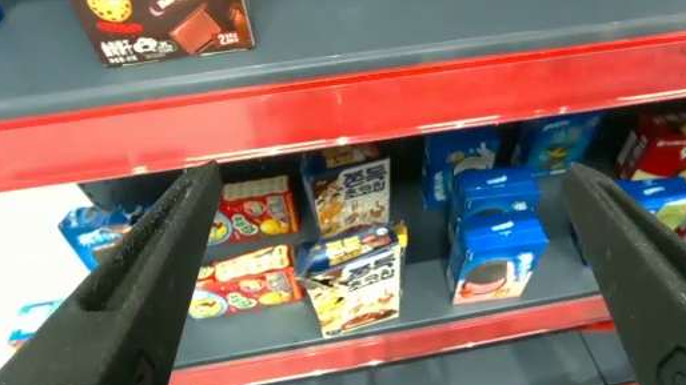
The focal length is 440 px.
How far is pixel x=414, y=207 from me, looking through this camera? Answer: ~0.641 metres.
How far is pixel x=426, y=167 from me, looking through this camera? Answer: ~0.605 metres.
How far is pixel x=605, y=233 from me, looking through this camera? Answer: ~0.102 metres.
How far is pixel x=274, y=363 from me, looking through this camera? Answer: ~0.532 metres.
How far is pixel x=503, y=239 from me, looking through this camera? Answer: ~0.465 metres.
